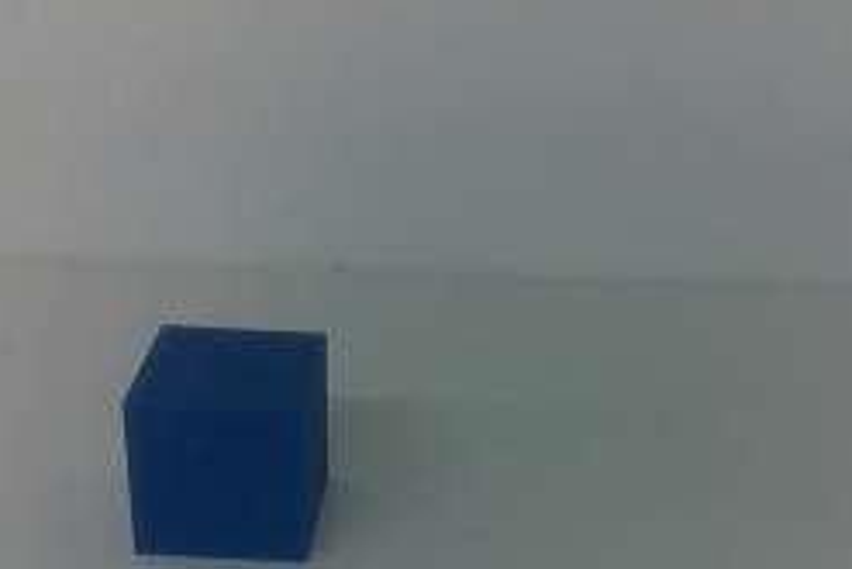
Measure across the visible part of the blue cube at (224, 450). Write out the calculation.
Actual size ≈ 7.0 cm
Edges: (224, 329), (224, 556)
Size in the image = 556 − 329 = 227 px
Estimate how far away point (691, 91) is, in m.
0.606
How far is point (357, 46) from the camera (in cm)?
59.5
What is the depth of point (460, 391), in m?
0.554
